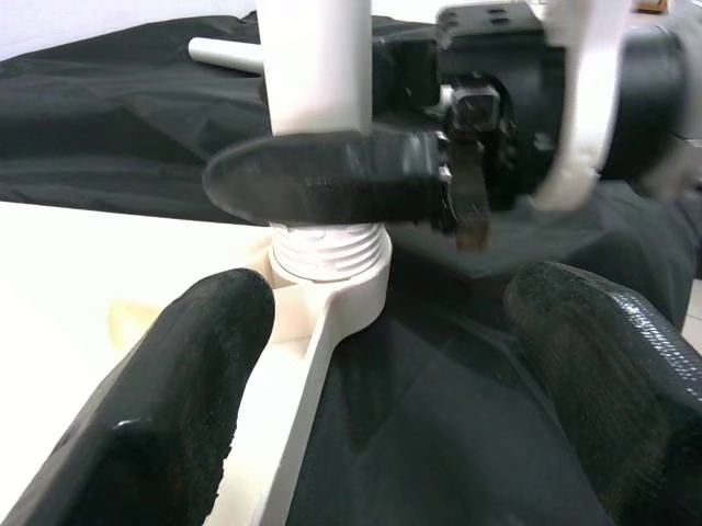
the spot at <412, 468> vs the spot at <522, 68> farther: spot at <412, 468>
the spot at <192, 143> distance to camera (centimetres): 33.8
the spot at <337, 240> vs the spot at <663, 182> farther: spot at <337, 240>
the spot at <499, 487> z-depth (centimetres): 15.8
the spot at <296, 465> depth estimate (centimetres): 15.6
